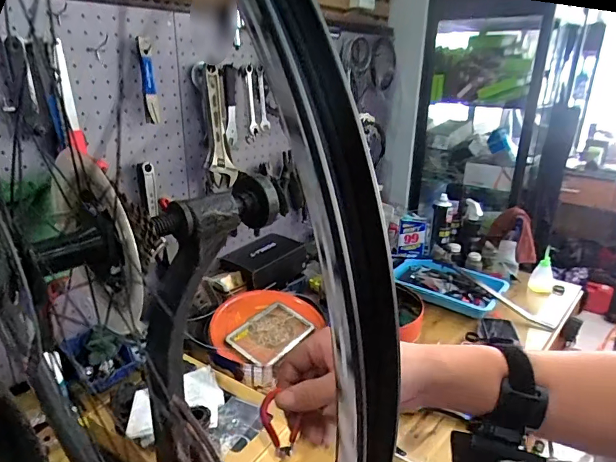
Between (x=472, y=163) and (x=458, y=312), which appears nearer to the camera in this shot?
(x=458, y=312)

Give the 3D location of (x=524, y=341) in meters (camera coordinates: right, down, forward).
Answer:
(0.595, 0.303, 1.176)

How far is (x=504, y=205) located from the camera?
67.30 inches

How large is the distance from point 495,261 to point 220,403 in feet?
3.786

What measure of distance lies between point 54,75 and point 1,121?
0.123 metres

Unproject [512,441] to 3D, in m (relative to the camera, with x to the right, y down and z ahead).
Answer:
(0.163, 0.168, 0.342)

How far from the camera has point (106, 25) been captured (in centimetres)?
83.7

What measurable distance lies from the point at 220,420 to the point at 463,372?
55.2 cm

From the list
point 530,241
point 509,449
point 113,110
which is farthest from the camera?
point 530,241

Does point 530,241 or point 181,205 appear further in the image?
point 530,241

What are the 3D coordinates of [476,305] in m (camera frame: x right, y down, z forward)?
(0.488, 0.216, 1.241)

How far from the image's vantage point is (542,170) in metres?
1.823

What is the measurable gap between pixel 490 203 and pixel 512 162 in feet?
0.558

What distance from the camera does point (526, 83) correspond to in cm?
164.2

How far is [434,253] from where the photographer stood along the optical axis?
151.6 centimetres

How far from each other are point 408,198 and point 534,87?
0.655 meters

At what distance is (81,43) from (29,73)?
122 mm

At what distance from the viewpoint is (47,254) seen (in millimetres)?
323

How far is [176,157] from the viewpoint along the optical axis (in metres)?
1.017

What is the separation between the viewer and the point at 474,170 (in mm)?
1593

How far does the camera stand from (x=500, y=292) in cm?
129.0

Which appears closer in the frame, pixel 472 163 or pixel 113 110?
pixel 113 110

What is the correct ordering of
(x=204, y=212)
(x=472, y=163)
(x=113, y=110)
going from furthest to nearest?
(x=472, y=163), (x=113, y=110), (x=204, y=212)
